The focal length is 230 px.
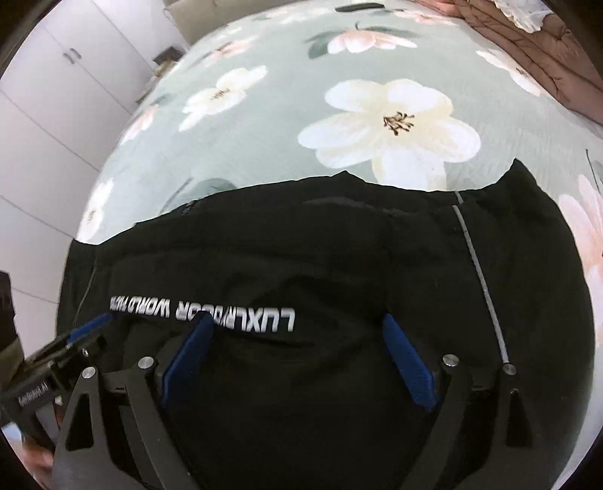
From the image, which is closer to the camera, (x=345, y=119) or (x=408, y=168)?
(x=408, y=168)

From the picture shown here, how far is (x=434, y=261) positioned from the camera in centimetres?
14.0

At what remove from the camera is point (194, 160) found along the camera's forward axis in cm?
33.2

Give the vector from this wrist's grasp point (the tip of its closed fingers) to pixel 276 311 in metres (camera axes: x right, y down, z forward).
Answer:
(-0.016, -0.001, 0.005)

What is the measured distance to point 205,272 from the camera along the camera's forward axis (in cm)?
15.4

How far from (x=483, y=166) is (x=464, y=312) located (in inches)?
7.31

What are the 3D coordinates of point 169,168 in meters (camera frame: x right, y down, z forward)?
(-0.239, -0.148, 0.351)

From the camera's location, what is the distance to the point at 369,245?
13.9cm

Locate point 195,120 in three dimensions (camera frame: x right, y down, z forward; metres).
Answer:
(-0.218, -0.270, 0.388)

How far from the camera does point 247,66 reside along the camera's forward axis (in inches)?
16.83

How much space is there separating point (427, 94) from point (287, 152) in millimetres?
232

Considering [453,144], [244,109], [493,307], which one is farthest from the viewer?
[244,109]

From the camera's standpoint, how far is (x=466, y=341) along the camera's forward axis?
112 mm

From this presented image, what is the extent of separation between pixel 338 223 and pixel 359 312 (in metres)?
0.056

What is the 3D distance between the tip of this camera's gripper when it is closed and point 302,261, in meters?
0.033

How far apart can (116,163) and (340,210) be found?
0.707 meters

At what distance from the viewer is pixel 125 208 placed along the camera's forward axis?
0.366 m

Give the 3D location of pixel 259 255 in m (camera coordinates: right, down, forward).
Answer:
(-0.027, 0.003, 0.150)

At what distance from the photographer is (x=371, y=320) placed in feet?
0.426

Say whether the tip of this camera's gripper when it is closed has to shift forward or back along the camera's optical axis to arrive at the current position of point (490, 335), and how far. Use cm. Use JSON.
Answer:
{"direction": "back", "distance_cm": 2.2}

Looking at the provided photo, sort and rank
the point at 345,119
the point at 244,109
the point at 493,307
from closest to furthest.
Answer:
the point at 493,307 < the point at 345,119 < the point at 244,109

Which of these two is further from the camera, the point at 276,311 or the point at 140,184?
the point at 140,184

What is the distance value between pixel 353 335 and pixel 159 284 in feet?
0.480

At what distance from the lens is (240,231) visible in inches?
6.22

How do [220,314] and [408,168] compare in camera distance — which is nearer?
[220,314]

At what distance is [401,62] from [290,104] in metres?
0.233

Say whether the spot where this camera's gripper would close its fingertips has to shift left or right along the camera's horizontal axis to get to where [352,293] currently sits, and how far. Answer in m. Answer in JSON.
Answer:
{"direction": "right", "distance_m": 0.029}
